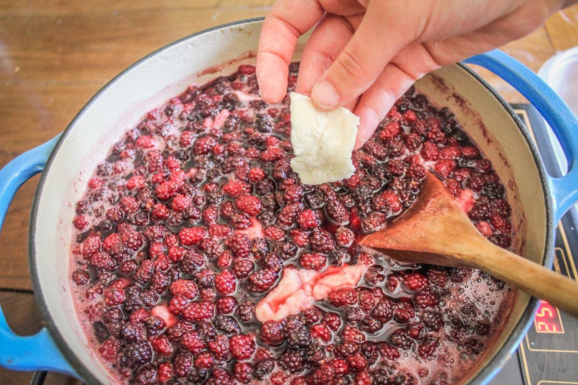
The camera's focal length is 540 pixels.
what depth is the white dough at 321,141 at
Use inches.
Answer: 12.8 inches.
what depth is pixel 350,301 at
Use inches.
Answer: 12.1 inches.
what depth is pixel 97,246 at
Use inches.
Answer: 13.1 inches.
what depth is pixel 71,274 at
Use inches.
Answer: 12.9 inches.
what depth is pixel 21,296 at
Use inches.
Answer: 13.6 inches.
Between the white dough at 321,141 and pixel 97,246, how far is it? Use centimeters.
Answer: I get 15.3 centimeters.
